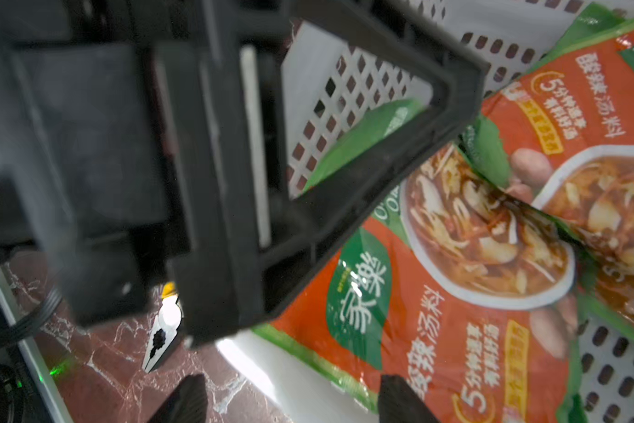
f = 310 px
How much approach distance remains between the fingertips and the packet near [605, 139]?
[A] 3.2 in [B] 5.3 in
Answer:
[A] 3.2 in
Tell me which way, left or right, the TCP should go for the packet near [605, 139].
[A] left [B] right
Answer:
[B] right
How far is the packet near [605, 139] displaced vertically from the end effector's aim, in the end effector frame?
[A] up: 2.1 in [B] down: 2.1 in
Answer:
[A] up: 2.1 in
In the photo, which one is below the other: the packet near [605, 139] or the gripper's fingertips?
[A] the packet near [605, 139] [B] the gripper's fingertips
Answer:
[B] the gripper's fingertips
